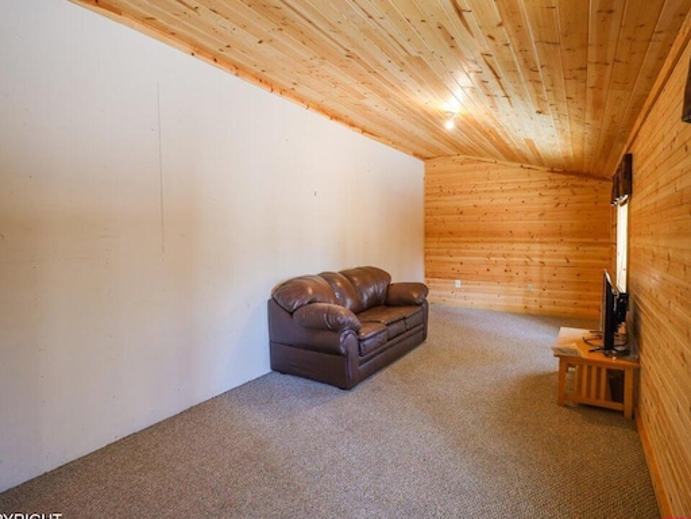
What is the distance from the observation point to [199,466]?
2118 mm

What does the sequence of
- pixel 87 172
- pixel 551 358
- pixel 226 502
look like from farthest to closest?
pixel 551 358, pixel 87 172, pixel 226 502

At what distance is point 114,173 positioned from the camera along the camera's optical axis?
2380mm

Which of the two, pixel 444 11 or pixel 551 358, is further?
pixel 551 358

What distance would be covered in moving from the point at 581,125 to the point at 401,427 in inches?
119

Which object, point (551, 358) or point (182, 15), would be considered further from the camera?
point (551, 358)

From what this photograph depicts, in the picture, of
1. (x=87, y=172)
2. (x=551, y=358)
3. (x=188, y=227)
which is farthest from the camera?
(x=551, y=358)

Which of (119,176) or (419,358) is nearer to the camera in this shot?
(119,176)

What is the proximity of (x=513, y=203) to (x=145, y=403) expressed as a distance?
19.5 ft

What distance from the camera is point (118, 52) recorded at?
2.40 metres

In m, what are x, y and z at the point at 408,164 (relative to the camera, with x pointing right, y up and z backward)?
(1.11, 1.68, -6.59)

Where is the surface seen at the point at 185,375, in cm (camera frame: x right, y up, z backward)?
(-121, -87, -284)

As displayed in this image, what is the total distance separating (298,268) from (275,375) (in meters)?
1.12

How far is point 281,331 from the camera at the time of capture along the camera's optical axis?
3.46m

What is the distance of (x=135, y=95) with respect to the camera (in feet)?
8.20

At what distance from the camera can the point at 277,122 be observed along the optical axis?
144 inches

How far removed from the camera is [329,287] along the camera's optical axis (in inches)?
152

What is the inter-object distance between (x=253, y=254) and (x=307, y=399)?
4.42 ft

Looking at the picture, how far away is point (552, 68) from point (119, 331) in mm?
3175

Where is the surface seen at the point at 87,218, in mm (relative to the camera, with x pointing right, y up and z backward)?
(-1556, 248, -2257)

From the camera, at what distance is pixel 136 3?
89.3 inches

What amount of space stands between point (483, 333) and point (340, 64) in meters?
3.75

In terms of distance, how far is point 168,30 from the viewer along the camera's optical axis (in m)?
2.60
